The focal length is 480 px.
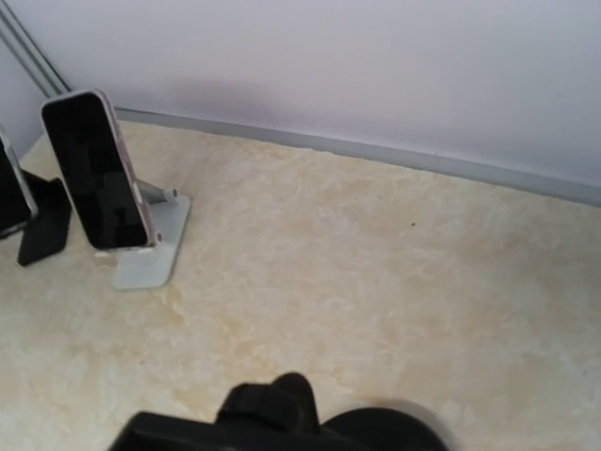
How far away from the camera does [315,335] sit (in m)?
0.369

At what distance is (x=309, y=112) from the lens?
50.7 cm

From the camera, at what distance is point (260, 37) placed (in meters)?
0.453

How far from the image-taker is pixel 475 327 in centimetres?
33.3

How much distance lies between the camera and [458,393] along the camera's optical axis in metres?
0.309

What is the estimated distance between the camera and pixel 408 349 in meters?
0.340

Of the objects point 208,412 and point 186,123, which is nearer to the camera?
point 208,412

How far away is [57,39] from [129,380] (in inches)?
20.78

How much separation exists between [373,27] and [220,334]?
0.944 feet

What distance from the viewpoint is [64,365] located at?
42.5 cm

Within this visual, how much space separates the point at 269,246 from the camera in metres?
0.437

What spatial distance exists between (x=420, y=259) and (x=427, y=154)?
0.428 feet

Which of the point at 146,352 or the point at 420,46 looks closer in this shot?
the point at 420,46

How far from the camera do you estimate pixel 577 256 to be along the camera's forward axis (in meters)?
0.339

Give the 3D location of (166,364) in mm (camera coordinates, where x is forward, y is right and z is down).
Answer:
(393, -110, 118)

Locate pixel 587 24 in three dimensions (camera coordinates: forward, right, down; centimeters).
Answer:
(28.2, 19.9, -13.7)

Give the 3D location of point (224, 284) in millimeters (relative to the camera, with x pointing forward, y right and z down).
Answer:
(427, -64, 53)

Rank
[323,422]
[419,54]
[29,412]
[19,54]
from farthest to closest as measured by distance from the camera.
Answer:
[19,54]
[29,412]
[419,54]
[323,422]

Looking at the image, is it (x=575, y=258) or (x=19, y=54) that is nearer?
(x=575, y=258)

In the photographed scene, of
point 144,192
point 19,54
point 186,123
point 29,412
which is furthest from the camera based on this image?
point 19,54

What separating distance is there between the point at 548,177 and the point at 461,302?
154mm

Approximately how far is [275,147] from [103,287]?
234mm

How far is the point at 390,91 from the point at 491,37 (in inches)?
4.54
